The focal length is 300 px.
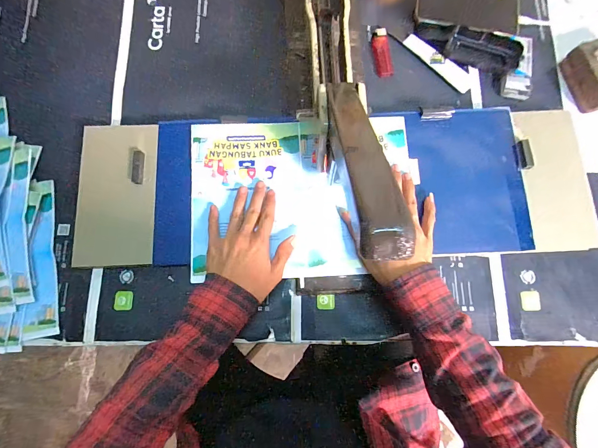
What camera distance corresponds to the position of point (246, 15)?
0.495 m

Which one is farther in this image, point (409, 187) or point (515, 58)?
point (515, 58)

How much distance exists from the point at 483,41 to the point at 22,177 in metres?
0.724

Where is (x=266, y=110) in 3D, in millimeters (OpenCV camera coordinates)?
(-48, -169, 447)

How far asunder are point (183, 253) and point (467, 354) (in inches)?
13.96

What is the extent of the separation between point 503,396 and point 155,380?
33.2 cm

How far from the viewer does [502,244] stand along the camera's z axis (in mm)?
412

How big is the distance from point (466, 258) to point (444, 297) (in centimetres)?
12.4

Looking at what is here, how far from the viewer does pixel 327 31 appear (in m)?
0.424

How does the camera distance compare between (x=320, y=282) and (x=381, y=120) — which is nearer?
(x=320, y=282)

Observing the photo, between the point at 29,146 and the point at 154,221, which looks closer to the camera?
the point at 154,221

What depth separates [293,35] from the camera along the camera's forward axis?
0.470 metres

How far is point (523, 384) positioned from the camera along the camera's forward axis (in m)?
0.792

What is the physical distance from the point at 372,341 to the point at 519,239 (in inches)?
9.48

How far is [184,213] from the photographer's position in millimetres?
417

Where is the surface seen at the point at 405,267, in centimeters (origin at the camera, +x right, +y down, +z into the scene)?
(12.2, 5.1, 34.9)

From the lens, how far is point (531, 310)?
415 millimetres

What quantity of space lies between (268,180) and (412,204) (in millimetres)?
197

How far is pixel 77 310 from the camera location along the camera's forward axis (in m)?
0.420

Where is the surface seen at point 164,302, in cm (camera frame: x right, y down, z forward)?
(-18.5, 10.7, 41.5)

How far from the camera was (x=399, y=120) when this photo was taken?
1.448 feet
